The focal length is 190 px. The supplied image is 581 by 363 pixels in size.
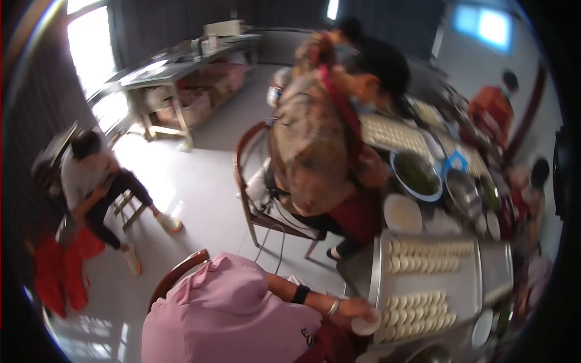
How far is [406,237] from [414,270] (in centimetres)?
12.8

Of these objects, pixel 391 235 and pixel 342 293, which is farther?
pixel 342 293

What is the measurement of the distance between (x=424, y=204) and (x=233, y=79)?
244.6cm

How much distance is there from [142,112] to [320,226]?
229.2 centimetres

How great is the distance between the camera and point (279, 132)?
1.705ft

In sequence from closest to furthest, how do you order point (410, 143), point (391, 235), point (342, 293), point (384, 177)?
point (391, 235) < point (384, 177) < point (342, 293) < point (410, 143)

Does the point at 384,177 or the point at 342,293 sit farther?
the point at 342,293

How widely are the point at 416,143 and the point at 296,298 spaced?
1.091 meters

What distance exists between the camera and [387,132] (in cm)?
95.6

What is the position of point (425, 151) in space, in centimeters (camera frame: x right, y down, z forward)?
(84.8, -13.9, 88.1)

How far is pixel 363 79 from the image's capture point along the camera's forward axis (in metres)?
0.400

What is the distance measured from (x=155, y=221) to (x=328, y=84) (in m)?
1.412

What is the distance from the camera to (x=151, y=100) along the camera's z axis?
4.871ft

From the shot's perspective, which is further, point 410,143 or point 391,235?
point 410,143

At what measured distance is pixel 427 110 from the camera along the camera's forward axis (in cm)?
126.8

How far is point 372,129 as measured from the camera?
3.095 ft

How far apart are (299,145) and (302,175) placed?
79mm

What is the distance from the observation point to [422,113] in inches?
46.30

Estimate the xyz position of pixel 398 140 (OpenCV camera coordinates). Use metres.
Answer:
(0.650, -0.192, 0.915)

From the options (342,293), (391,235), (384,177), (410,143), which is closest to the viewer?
(391,235)

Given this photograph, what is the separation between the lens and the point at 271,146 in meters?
0.593

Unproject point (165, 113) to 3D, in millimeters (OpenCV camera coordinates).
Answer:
(-1217, -619, 1528)

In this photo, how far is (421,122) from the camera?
1.070 meters
